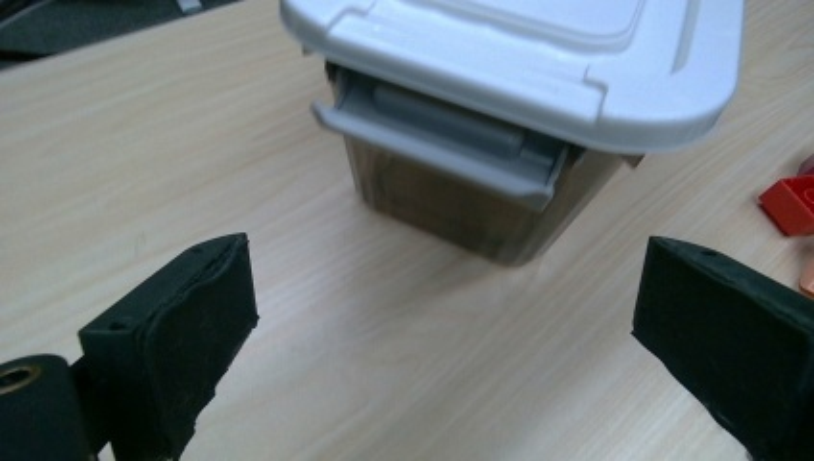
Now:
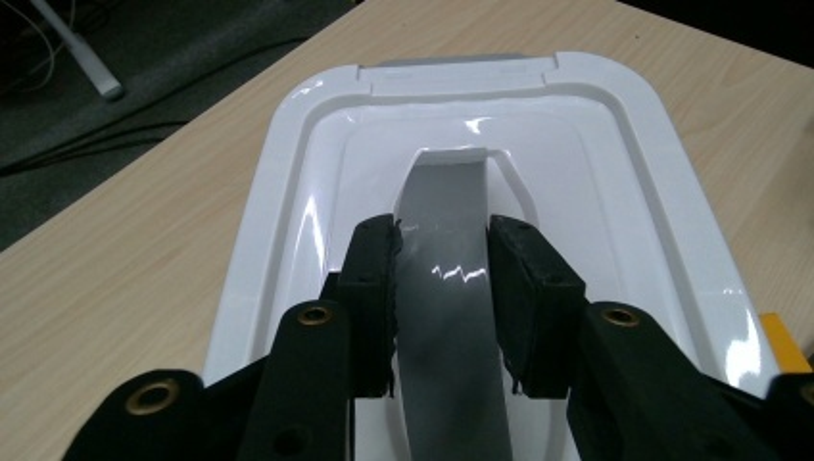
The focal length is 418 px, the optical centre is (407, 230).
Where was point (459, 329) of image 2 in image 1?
out of view
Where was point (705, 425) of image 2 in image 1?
on the gripper
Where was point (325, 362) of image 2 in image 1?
on the gripper
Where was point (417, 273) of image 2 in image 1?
out of view
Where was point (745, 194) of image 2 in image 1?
out of view
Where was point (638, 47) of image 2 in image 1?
out of view
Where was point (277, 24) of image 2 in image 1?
out of view
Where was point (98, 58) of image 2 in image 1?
out of view
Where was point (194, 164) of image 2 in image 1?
out of view
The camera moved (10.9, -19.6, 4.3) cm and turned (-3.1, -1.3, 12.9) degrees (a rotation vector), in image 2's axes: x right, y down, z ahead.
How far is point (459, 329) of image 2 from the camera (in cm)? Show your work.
In image 1: out of view, so can't triangulate
Estimated depth ≈ 10.7 cm
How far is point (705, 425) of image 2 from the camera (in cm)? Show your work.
In image 1: it moves with the camera, so can't triangulate
Estimated depth ≈ 5.3 cm
